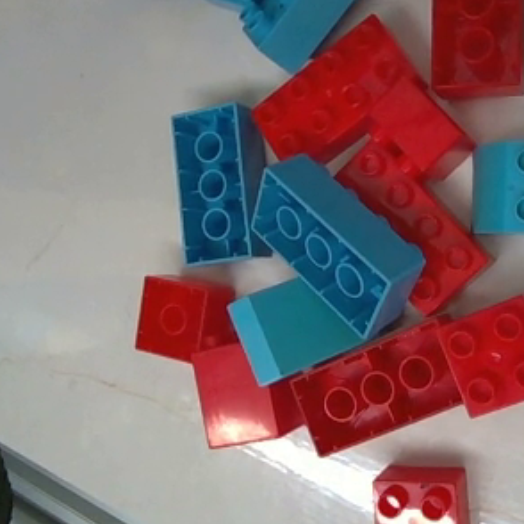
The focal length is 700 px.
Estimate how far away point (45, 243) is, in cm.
34.4
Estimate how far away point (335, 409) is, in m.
0.26
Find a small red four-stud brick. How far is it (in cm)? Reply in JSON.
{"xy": [421, 517], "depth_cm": 25.2}
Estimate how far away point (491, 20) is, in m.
0.25
